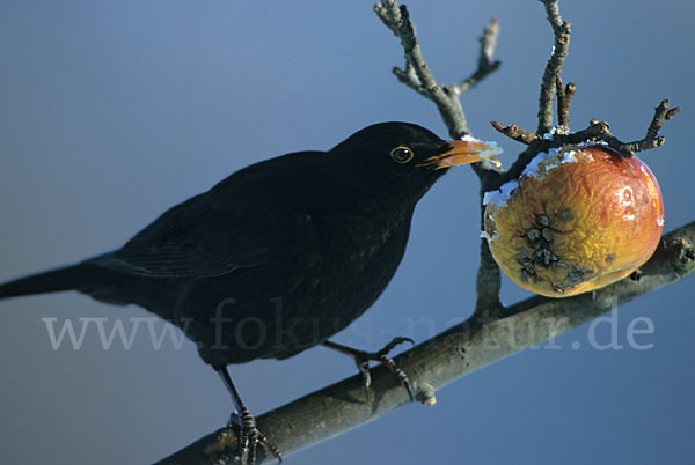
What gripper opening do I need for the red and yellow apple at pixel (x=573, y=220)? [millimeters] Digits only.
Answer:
61
